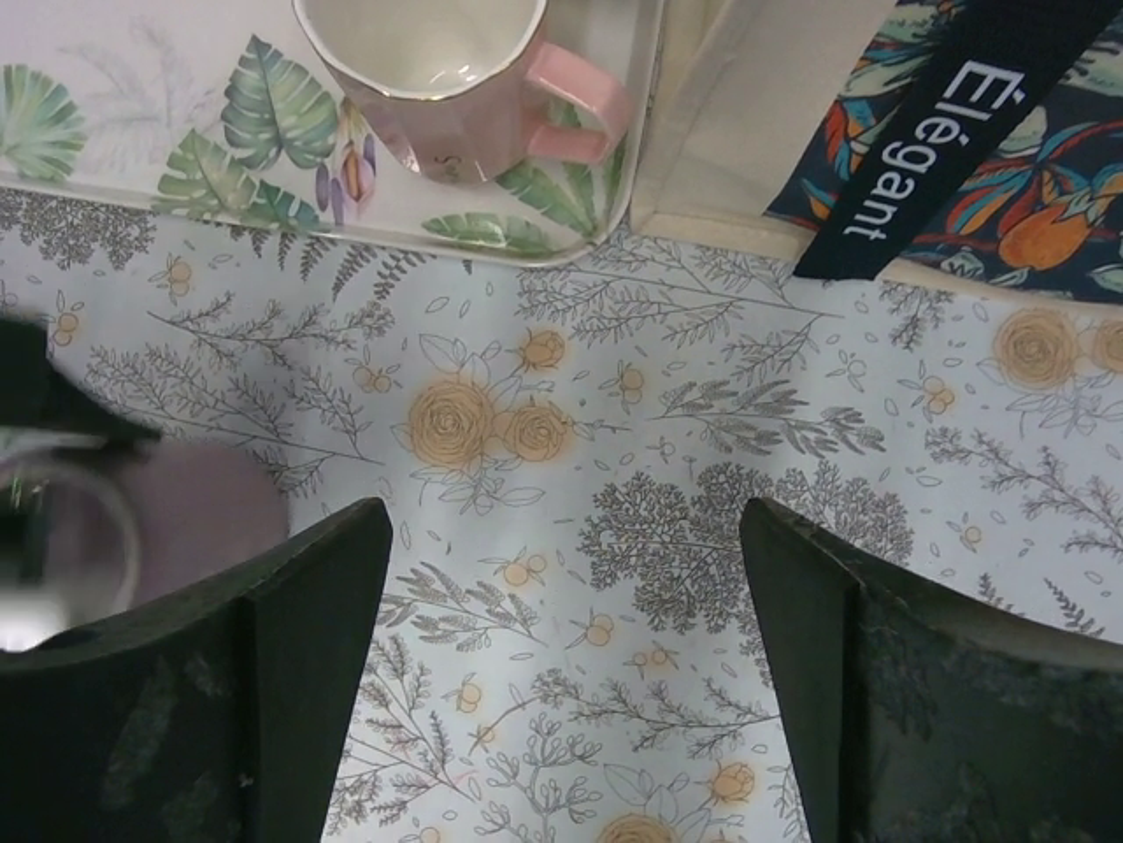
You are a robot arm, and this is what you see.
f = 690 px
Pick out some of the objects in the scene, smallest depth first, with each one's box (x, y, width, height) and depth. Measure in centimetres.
pink mug: [293, 0, 339, 183], 21.5 cm
leaf print tray: [0, 0, 663, 267], 33.1 cm

